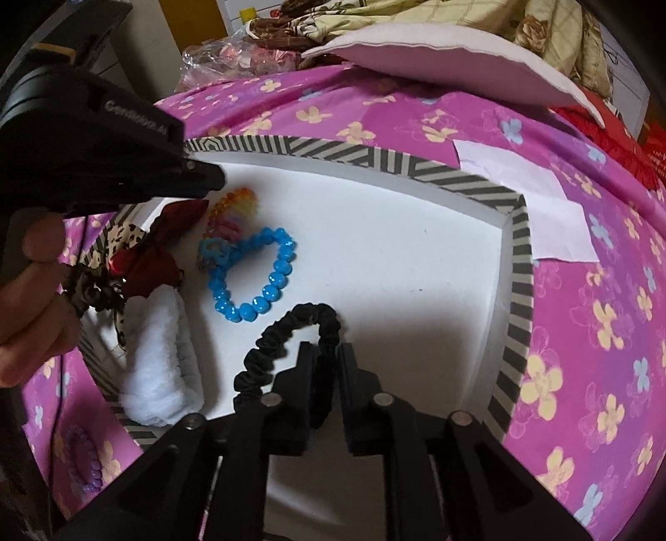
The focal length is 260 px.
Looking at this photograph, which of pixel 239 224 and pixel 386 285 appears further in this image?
pixel 239 224

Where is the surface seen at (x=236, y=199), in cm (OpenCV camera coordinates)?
(-7.0, -7.0, 19.3)

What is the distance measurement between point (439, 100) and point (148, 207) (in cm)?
37.7

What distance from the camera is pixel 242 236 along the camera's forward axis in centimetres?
17.6

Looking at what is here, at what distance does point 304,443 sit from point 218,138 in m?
0.263

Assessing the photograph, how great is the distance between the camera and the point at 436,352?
0.401 ft

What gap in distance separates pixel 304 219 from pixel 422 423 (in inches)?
5.95

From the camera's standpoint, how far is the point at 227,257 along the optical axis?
0.164 m

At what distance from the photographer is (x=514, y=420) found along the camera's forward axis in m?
0.094

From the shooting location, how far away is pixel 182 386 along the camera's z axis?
0.335ft

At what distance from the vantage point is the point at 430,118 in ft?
0.765

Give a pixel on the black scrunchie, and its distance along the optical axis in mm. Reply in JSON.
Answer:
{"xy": [287, 329], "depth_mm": 135}

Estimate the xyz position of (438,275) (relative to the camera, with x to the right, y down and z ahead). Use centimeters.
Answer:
(7.0, -0.5, 14.2)

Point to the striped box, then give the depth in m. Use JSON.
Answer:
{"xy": [516, 266], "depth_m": 0.113}

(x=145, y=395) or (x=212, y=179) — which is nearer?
(x=145, y=395)

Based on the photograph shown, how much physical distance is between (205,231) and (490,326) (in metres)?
0.212

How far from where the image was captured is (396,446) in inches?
2.04

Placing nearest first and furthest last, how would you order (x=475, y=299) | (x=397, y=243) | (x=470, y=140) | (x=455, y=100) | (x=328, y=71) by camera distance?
(x=475, y=299) → (x=397, y=243) → (x=470, y=140) → (x=455, y=100) → (x=328, y=71)

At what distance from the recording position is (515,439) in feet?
0.292
